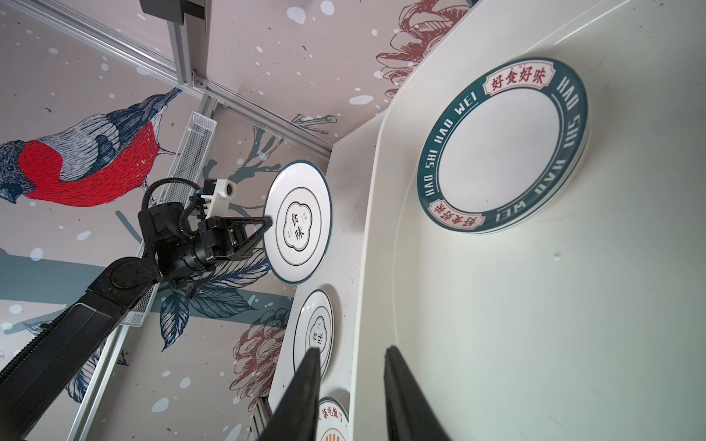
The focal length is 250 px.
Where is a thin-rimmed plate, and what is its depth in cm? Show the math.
Position in the image: (298, 204)
Opposite edges: (296, 283), (299, 161)
Size in the image = sqrt((299 - 296)^2 + (283 - 161)^2) = 122 px
Actual size ≈ 17.6 cm
Distance = focal length * actual size / size in the image = 250 * 17.6 / 122 = 36.1 cm
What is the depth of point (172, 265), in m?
0.426
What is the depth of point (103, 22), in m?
0.539
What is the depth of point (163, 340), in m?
0.609
